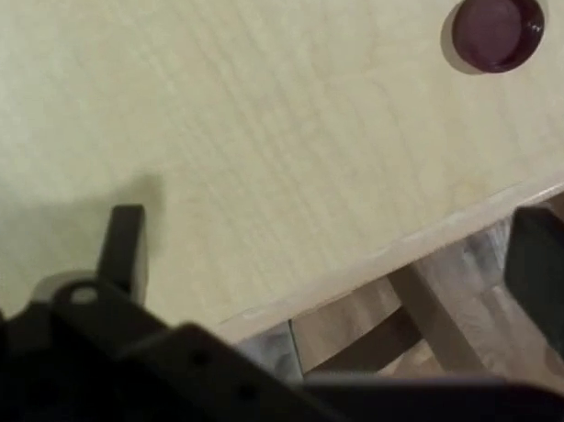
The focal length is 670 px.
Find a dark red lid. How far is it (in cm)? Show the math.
Location: (495, 28)
Edges: (451, 29), (544, 29)
Span in pixels = 544 − 451 = 93 px
Actual span ≈ 4.4 cm
Distance = focal length × actual span ÷ span in pixels = 670 × 4.4 ÷ 93 = 31.7 cm
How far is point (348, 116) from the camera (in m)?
0.338
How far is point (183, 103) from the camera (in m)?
0.330
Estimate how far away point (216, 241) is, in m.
0.359
